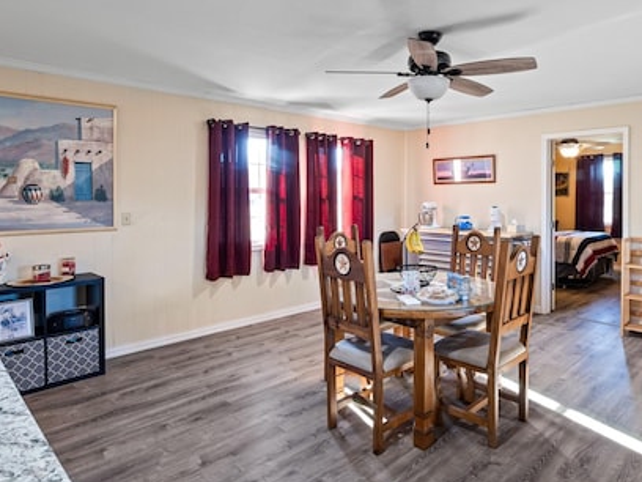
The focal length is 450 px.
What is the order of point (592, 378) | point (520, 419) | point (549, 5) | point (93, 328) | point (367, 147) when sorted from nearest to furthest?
point (549, 5) → point (520, 419) → point (592, 378) → point (93, 328) → point (367, 147)

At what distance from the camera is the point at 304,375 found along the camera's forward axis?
140 inches

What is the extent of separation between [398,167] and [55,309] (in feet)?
14.0

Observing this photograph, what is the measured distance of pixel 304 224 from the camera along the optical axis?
17.3ft

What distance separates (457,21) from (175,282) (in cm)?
340

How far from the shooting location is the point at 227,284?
4.84 m

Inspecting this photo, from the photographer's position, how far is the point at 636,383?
10.0ft

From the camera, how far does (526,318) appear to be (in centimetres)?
263

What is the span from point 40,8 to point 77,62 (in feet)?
3.39

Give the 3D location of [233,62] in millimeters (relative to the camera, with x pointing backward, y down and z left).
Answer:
(-3467, -1363, 640)

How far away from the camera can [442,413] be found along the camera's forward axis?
112 inches

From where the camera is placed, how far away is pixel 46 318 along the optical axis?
366cm

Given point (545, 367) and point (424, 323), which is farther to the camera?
point (545, 367)

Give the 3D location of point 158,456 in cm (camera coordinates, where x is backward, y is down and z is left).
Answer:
(-266, 114, 84)

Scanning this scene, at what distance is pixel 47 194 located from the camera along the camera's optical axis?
153 inches

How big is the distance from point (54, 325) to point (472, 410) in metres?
3.05

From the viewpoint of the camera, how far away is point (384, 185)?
6177 mm

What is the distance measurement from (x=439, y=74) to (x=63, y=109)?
303 cm

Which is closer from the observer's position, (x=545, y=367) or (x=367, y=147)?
(x=545, y=367)

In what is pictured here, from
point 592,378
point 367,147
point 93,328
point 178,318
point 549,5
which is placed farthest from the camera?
point 367,147

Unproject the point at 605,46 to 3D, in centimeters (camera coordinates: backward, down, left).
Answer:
(-270, -131, -192)

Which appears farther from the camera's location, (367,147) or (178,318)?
(367,147)

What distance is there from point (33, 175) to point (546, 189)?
4.87 m
